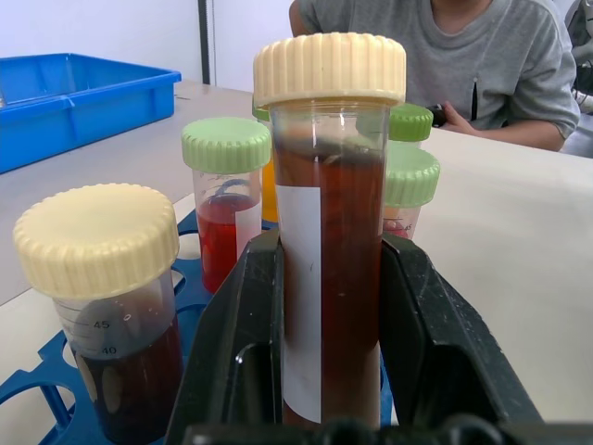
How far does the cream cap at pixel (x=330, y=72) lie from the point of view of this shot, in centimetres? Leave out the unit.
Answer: 6.6
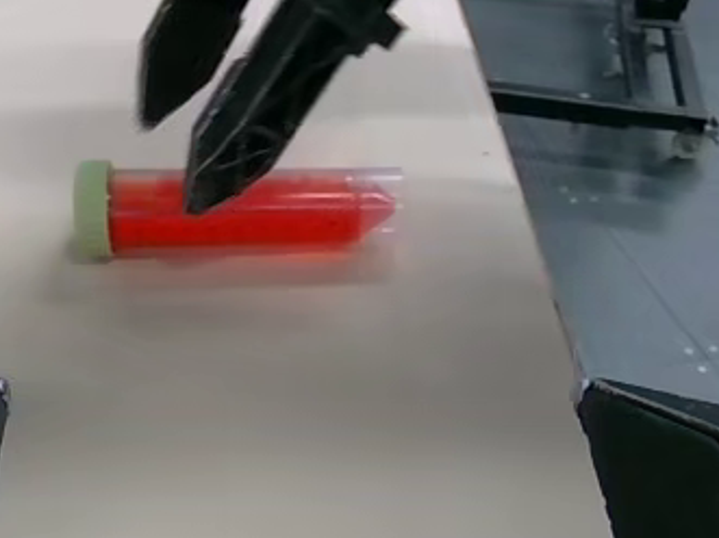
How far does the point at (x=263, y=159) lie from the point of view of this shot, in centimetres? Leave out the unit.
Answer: 26.7
